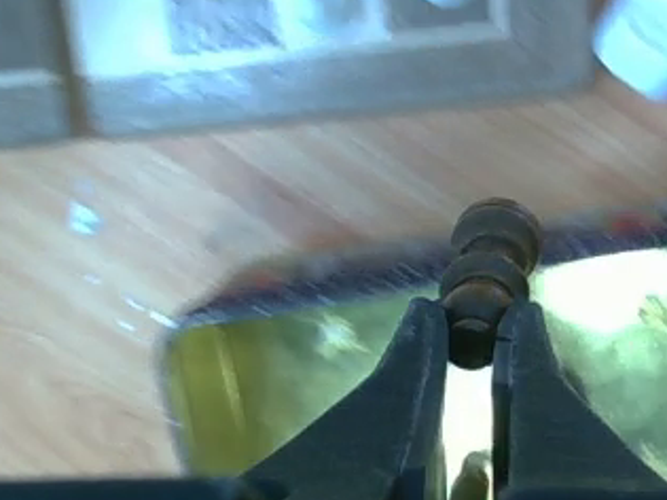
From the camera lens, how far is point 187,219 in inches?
12.04

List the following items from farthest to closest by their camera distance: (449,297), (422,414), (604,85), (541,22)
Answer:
1. (604,85)
2. (541,22)
3. (449,297)
4. (422,414)

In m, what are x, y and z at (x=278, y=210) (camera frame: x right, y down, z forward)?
(-0.016, -0.013, 0.299)

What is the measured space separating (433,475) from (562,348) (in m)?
0.218

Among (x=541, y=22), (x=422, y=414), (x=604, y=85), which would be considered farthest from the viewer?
(x=604, y=85)

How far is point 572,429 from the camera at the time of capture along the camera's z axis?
8.8 centimetres

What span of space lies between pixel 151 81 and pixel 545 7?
11.2 cm

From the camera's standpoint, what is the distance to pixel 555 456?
8.1 centimetres

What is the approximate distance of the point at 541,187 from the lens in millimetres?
279

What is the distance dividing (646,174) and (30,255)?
0.656 feet

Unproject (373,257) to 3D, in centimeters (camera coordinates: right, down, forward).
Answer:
(1.4, 0.2, 28.8)

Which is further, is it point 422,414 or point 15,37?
point 15,37

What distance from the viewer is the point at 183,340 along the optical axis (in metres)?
0.262

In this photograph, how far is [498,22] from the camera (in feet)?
0.804

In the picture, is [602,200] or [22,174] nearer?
[602,200]

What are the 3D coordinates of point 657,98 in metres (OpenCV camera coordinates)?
(0.090, -0.042, 0.243)

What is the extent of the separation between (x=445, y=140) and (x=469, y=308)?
15.3 cm

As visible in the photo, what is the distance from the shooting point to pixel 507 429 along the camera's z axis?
0.091m

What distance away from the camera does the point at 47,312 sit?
0.324 m

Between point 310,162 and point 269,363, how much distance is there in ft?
0.220

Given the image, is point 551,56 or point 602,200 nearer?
point 551,56

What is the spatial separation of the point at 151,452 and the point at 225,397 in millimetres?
50

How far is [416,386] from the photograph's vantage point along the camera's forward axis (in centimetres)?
10.4
